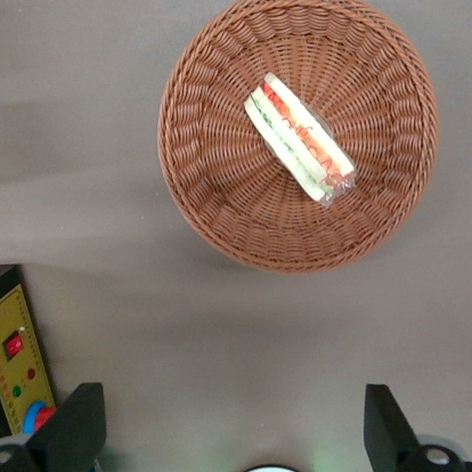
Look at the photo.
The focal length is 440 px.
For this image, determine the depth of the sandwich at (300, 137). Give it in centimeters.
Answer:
about 42.3 cm
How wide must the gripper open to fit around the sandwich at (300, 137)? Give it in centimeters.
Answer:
about 5.2 cm
